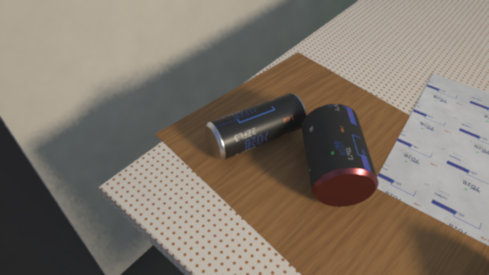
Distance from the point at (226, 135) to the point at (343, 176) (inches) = 5.8
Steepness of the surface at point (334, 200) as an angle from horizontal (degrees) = 90
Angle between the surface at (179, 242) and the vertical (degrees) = 90
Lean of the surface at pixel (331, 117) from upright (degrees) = 75
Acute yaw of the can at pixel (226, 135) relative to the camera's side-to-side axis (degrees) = 30
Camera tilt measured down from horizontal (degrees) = 47
